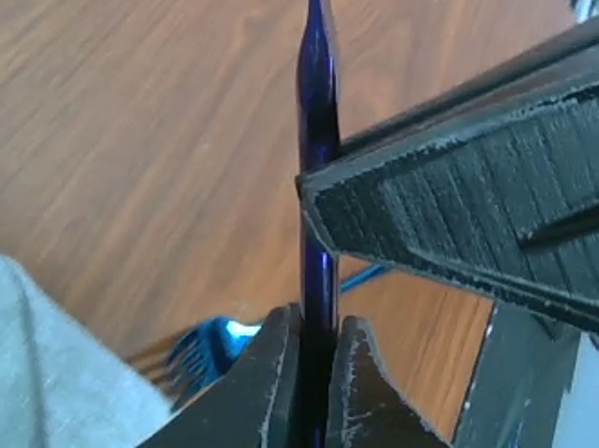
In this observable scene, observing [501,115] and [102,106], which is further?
[102,106]

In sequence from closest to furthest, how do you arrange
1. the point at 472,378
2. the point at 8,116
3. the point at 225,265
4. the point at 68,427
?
1. the point at 68,427
2. the point at 8,116
3. the point at 225,265
4. the point at 472,378

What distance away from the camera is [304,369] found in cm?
10.9

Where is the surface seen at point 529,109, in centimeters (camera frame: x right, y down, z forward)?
(3.3, -1.7, 10.0)

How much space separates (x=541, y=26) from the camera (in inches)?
24.17

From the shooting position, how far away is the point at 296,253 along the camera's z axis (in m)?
0.332

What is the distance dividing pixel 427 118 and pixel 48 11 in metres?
0.186

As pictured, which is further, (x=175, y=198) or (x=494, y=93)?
(x=175, y=198)

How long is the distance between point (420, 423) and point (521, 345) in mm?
429

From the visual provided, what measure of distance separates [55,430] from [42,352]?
2.3cm

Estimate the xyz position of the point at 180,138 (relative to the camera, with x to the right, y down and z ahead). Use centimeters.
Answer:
(-4.7, -3.4, 28.9)

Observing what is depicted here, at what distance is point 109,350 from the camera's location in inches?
9.97

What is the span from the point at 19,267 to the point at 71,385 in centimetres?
3.8

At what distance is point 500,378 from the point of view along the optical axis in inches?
18.13

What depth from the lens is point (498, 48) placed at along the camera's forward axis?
534 mm

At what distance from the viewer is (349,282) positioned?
1.156 feet

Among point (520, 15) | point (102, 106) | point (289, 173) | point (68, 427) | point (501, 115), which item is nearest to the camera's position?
point (501, 115)

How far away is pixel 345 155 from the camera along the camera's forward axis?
0.380 feet

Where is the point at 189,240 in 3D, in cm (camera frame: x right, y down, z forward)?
(-4.3, 0.6, 28.6)

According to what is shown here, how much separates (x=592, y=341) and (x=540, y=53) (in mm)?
526

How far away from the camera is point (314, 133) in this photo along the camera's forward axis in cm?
11.3

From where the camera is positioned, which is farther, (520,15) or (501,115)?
(520,15)

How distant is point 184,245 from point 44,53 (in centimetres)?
8.6
